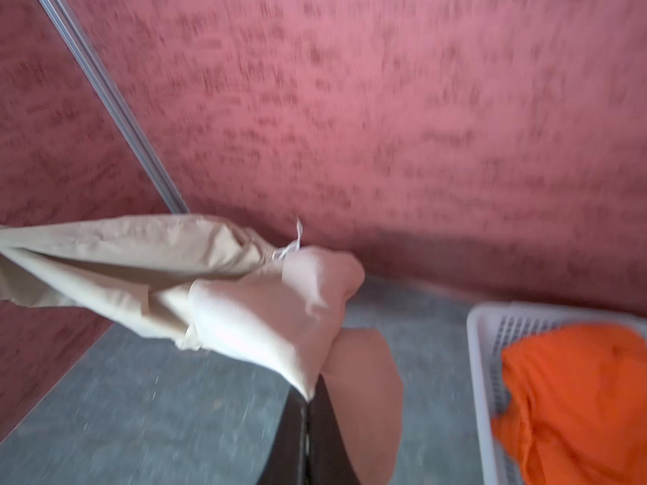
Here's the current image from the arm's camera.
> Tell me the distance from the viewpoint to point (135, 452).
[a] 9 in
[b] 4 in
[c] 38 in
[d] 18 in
[d]
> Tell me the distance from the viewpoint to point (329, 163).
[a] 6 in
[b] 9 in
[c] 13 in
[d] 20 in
[d]
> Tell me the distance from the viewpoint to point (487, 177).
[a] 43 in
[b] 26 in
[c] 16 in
[c]
